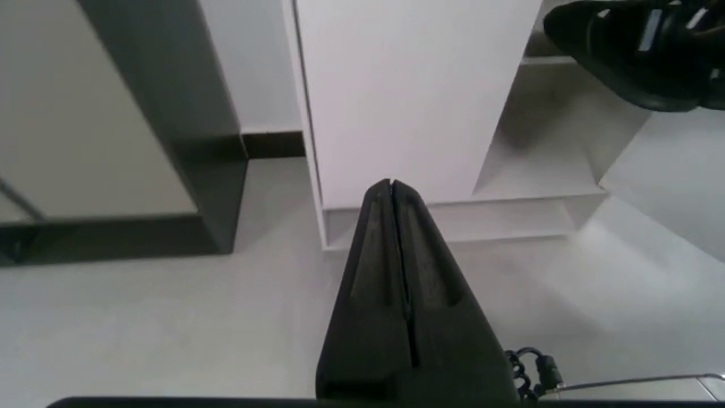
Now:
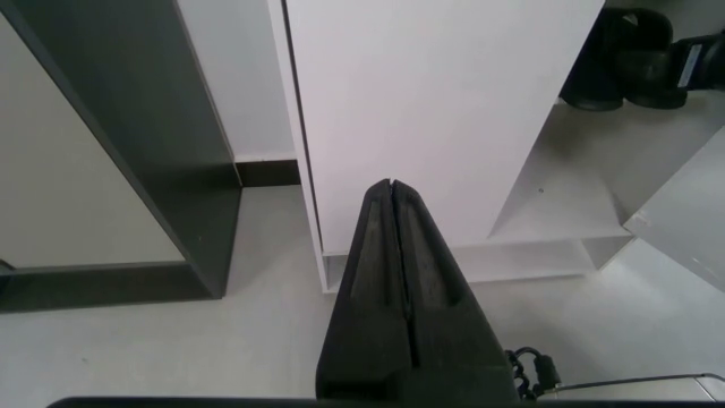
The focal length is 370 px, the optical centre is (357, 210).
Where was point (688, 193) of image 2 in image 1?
[649, 146]
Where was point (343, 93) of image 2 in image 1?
[339, 46]
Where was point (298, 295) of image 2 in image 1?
[300, 253]
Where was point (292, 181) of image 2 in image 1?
[296, 153]
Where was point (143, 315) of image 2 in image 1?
[158, 270]
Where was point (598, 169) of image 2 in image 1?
[576, 135]
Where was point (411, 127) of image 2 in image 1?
[398, 79]
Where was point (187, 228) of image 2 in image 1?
[200, 183]
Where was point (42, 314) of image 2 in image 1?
[66, 269]
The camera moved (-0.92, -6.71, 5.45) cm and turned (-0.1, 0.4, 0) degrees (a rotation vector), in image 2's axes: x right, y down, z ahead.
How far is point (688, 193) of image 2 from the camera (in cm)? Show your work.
In image 1: (649, 146)
Lens distortion: too large to triangulate
Depth by eye: about 44.4 cm
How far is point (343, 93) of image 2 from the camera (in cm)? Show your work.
In image 1: (339, 46)
Lens distortion: small
Without the rotation = (339, 46) rotated by (0.1, -0.4, 0) degrees = (336, 45)
Shift in y = 45 - 93 = -48 px
Pixels from centre = 45 - 210 = -165 px
Depth = (focal length * move down - pixels from centre * move ahead) / shift = (370 * (-6.71) - (-165) * 5.45) / (-48) = (-2482.7 - (-899.25)) / (-48) = -1583.45 / (-48) = 33.0 cm
